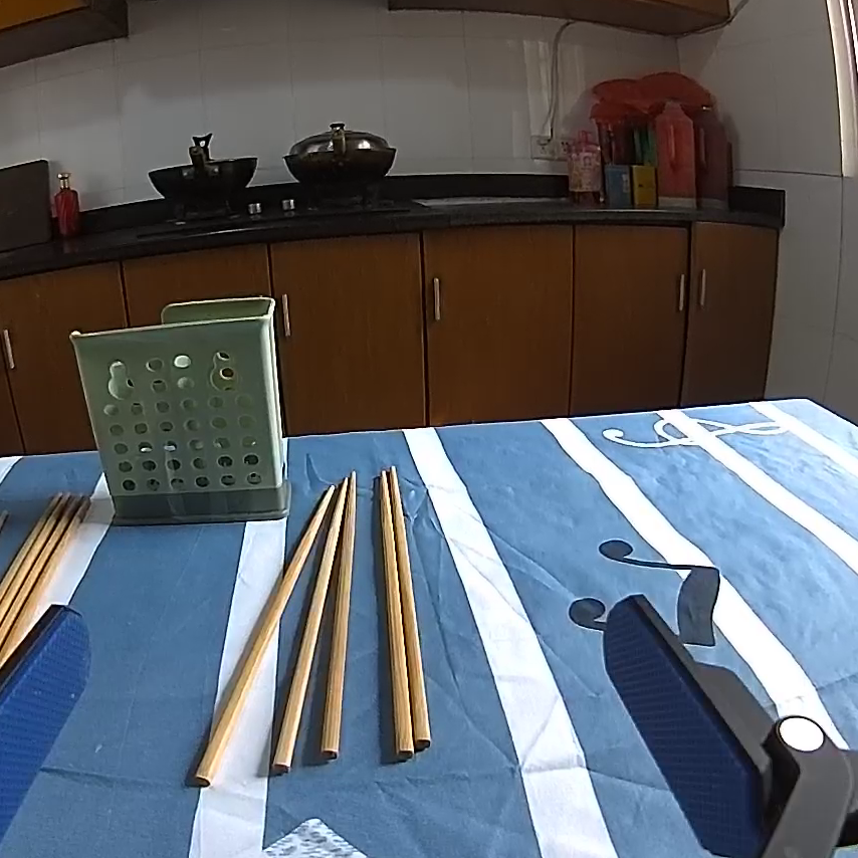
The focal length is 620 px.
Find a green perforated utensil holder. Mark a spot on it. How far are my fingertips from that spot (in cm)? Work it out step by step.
Where the fingertips would meet: pixel (353, 599), depth ≈ 12.9 cm
Green perforated utensil holder: pixel (185, 408), depth ≈ 39.5 cm
Forward = object depth − fingertip depth = 39.5 − 12.9 = 26.6 cm
Right of the fingertips ≈ -10.7 cm
Down from the fingertips ≈ -5.0 cm
Straight-line distance = √(forward² + right² + down²) = √(26.6² + (-10.7)² + (-5.0)²) = 29.1 cm
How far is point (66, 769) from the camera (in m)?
0.224
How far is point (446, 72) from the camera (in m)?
1.837
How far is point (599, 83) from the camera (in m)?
1.859
